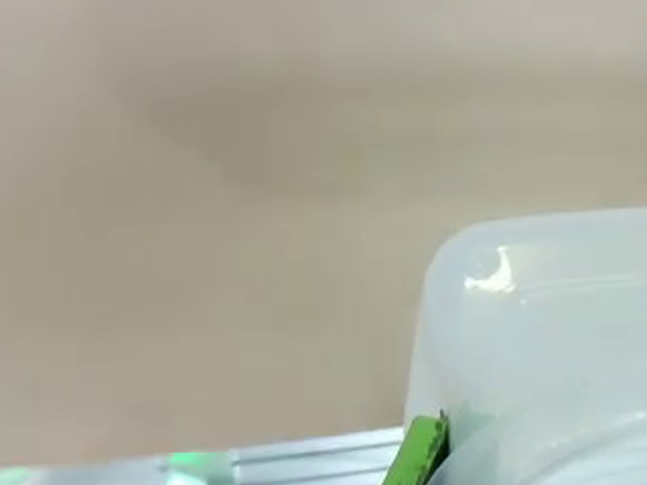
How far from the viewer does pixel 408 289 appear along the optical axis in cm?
39.6

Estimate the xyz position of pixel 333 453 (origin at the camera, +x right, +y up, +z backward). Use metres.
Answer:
(0.007, -0.185, -0.628)

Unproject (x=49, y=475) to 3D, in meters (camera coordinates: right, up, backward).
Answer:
(-0.227, -0.185, -0.552)

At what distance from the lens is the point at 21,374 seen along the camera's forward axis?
397 millimetres

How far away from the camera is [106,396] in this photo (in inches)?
16.11

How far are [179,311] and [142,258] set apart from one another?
36 millimetres

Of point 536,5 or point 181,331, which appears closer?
point 536,5

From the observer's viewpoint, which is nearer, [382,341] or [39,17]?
[39,17]

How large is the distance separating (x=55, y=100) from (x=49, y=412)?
0.187 metres

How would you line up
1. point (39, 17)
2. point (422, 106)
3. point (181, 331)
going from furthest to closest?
point (181, 331), point (422, 106), point (39, 17)

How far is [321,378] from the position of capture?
418 mm

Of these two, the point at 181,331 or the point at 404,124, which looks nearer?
the point at 404,124

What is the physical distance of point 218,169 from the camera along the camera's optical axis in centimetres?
35.7

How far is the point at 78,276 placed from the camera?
374 mm

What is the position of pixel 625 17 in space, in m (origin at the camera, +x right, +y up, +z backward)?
(0.149, 0.116, -0.338)

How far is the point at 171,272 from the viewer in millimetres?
379

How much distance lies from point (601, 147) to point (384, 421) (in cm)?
20.5

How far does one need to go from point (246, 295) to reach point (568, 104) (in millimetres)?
195

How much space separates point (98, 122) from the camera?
1.115 ft

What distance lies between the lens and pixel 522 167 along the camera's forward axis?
37.0cm

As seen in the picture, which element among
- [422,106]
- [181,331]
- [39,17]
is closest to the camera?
[39,17]

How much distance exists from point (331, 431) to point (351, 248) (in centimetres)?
12.4

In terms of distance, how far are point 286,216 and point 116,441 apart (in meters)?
0.179
